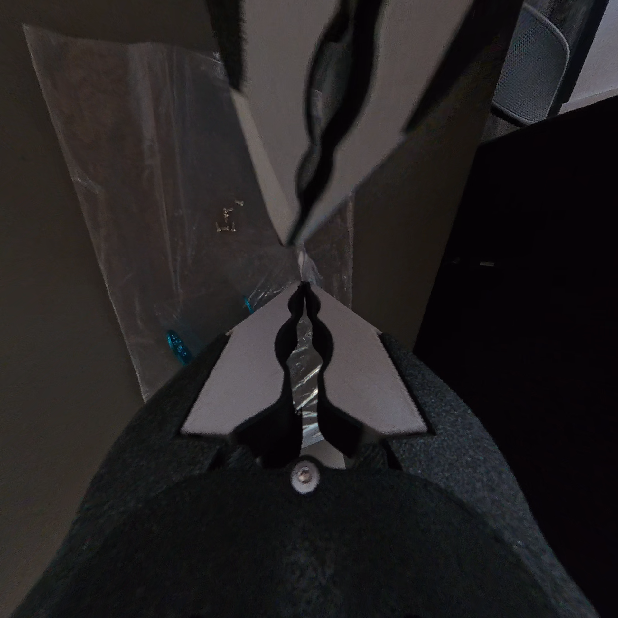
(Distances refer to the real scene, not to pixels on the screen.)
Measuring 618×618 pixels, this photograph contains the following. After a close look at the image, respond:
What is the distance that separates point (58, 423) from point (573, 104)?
6.127ft

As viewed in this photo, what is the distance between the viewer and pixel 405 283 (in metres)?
0.253

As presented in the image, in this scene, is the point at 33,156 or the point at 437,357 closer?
the point at 33,156

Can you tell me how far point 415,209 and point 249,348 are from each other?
207mm

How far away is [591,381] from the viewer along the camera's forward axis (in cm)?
19.1

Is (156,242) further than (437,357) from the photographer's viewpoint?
No

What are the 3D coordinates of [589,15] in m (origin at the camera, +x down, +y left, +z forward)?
(-1.256, -1.203, 1.110)

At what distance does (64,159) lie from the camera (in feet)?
0.446

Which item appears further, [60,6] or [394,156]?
[394,156]

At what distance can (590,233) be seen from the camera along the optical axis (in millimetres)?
198

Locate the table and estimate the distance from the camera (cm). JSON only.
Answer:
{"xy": [43, 234], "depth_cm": 14.3}

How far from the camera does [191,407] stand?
0.069 meters

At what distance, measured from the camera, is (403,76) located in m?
0.078

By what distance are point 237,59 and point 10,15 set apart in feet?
0.450

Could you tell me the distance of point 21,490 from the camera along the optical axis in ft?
0.600

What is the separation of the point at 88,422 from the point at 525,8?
0.570 meters

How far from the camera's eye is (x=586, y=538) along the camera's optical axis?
0.187 metres

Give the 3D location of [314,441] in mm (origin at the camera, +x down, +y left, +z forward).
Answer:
(141, -6, 278)
